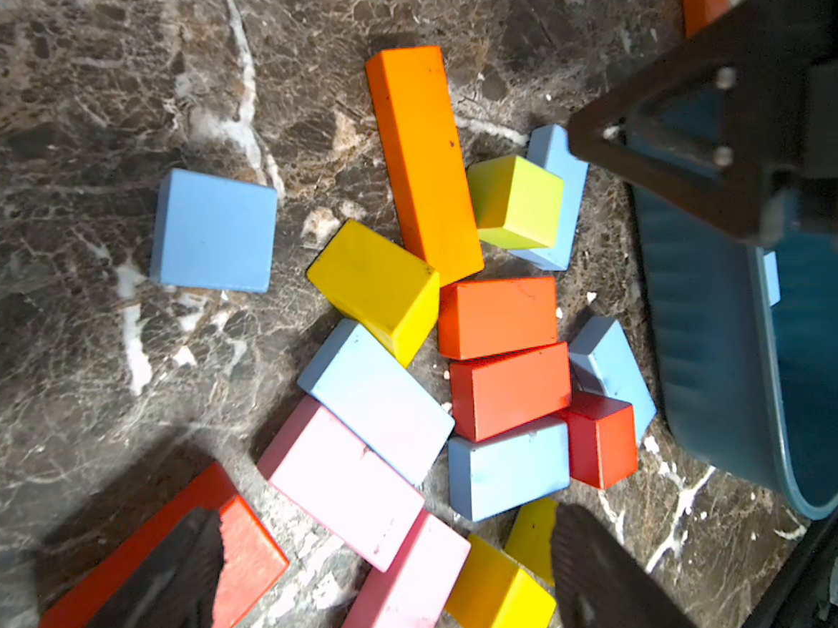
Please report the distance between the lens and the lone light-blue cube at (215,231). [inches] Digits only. 5.3
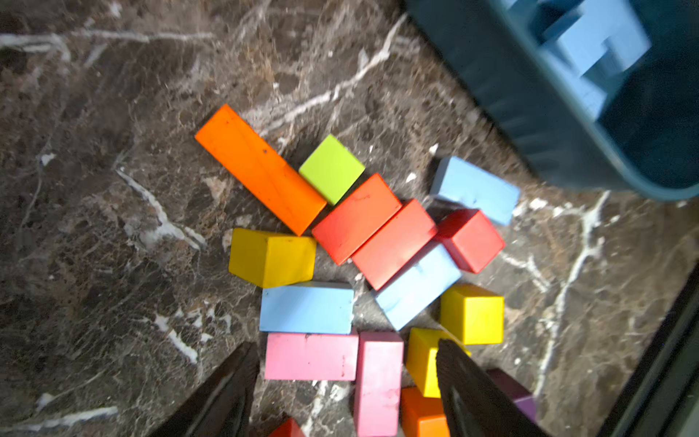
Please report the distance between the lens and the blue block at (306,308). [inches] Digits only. 6.3
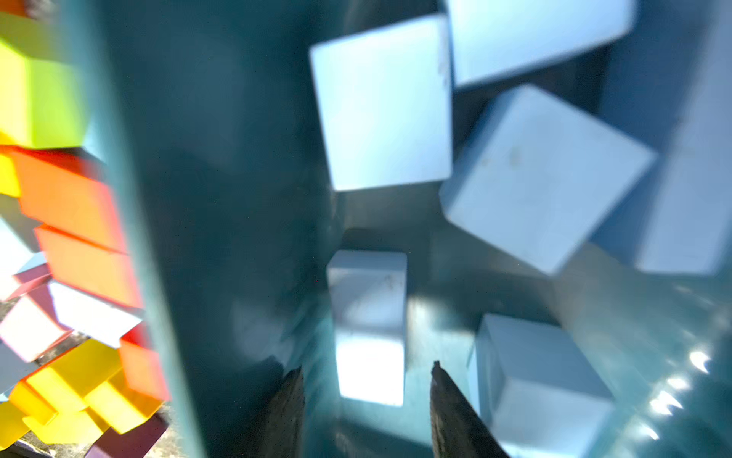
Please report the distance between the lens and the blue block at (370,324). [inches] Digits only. 3.8
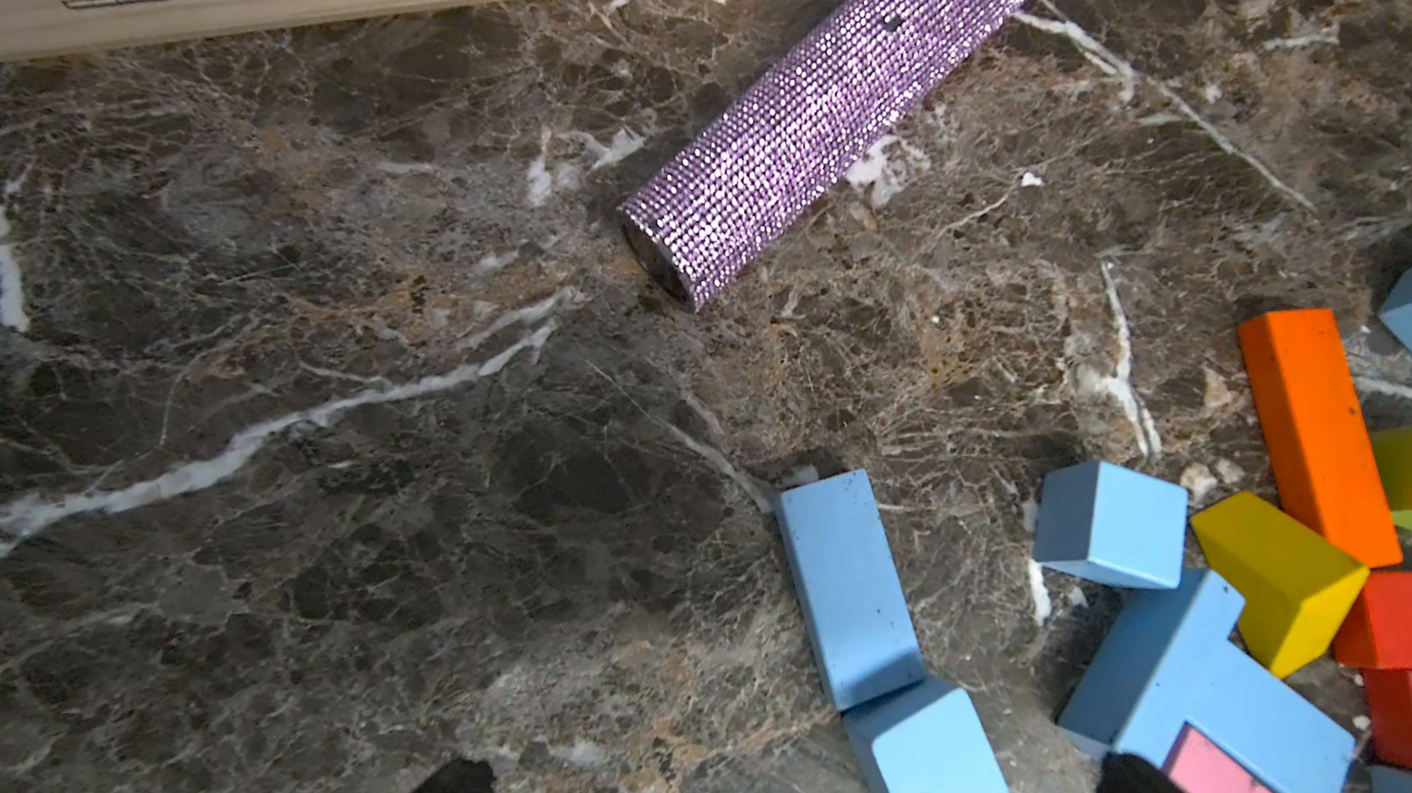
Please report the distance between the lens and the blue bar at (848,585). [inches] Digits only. 7.1
